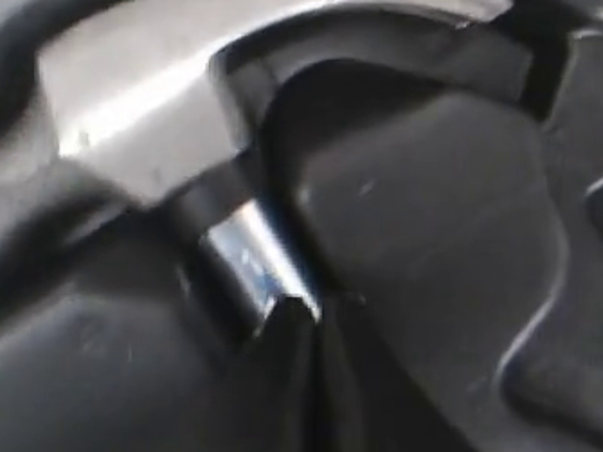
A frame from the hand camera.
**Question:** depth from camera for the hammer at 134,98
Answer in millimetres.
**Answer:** 125 mm

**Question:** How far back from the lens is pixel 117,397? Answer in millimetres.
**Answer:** 129 mm

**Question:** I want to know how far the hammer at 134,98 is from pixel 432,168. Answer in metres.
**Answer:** 0.045 m

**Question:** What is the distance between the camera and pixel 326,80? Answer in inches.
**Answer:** 5.6 in

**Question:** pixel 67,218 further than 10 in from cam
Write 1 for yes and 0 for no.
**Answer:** 0

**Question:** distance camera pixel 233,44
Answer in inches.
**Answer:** 5.0 in

